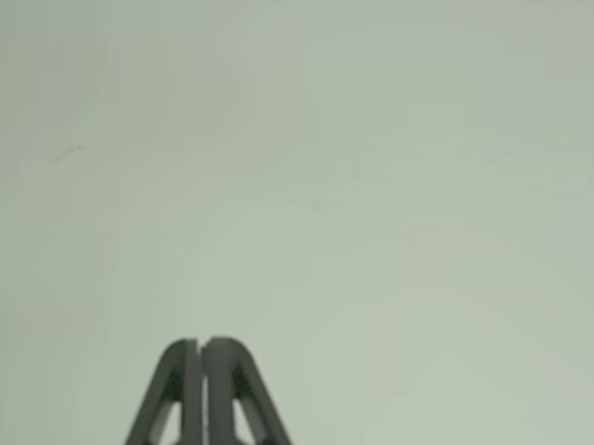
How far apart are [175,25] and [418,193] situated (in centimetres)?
27.4

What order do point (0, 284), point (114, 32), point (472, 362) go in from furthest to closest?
point (472, 362) → point (0, 284) → point (114, 32)

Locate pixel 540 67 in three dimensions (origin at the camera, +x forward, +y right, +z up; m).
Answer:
(0.650, 0.210, 0.133)

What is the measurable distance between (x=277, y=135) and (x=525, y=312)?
324 millimetres

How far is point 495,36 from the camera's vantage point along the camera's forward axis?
0.636 meters

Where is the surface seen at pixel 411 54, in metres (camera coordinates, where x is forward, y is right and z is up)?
(0.633, 0.097, 0.144)

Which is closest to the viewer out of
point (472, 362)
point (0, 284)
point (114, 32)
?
point (114, 32)

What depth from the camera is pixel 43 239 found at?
654mm

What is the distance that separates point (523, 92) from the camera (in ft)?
2.156

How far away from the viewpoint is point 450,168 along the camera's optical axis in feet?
2.222

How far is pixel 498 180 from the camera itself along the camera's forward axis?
0.685 meters

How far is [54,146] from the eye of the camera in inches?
24.48

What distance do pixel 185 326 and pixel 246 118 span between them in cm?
22.6

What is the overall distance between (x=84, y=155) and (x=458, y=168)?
1.154ft

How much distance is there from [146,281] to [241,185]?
0.140m

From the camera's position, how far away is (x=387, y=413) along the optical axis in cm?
78.1

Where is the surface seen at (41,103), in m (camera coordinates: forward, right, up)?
(0.606, -0.231, 0.110)

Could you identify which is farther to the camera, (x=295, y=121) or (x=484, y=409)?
(x=484, y=409)

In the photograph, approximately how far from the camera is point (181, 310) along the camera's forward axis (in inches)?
27.68

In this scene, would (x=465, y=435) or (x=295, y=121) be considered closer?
(x=295, y=121)

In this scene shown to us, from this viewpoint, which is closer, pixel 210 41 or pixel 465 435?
pixel 210 41

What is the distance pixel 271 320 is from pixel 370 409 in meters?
0.165

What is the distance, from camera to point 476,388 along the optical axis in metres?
0.778
